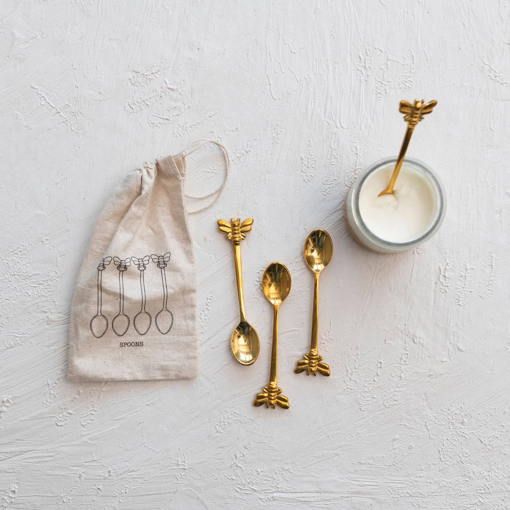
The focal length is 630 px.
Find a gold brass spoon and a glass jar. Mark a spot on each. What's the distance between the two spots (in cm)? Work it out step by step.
Gold brass spoon: pixel (316, 264), depth: about 53.3 cm
Glass jar: pixel (363, 228), depth: about 49.7 cm
Difference across the image: about 4.4 cm
Depth difference = 53.3 - 49.7 = 3.6 cm
Total distance = sqrt(difference across the image^2 + depth difference^2) = sqrt(4.4^2 + 3.6^2) = 5.7 cm
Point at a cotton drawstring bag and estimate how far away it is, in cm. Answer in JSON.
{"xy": [140, 281], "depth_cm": 52.8}
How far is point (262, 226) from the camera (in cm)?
54.0
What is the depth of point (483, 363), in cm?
54.1
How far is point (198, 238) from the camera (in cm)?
53.8
